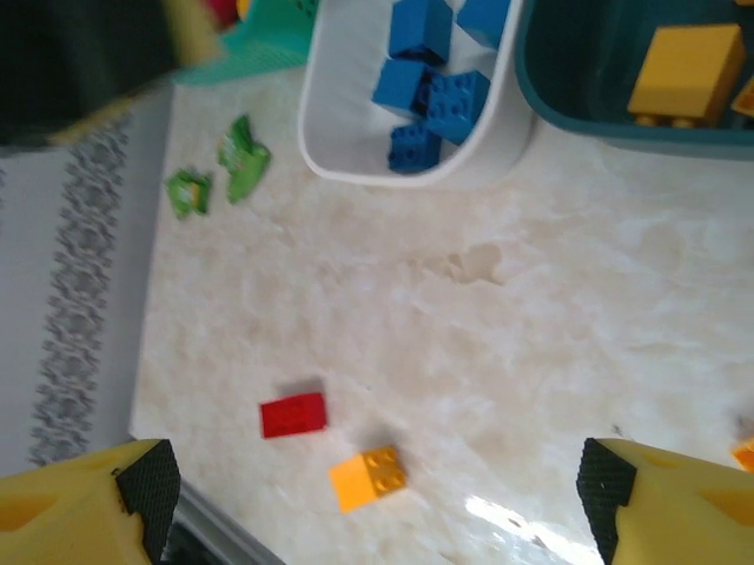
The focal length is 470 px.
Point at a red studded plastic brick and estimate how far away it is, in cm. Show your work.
Pixel: (295, 414)
Edges: (289, 397), (295, 433)
Size in the image = sqrt((295 - 289)^2 + (433 - 397)^2) = 36 px
Physical size: about 2.9 cm
Depth = focal length * physical size / size in the image = 470 * 2.9 / 36 = 37.9 cm
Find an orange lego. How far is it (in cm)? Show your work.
Pixel: (370, 476)
Edges: (335, 490), (400, 464)
Size in the image = sqrt((400 - 335)^2 + (490 - 464)^2) = 70 px
Physical size: about 4.9 cm
Depth = focal length * physical size / size in the image = 470 * 4.9 / 70 = 32.9 cm
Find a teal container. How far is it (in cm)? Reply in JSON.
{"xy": [271, 40], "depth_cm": 35.7}
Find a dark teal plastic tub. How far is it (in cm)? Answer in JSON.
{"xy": [582, 47], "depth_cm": 25.1}
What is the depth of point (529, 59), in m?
0.221
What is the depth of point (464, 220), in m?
0.313
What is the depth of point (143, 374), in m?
0.640
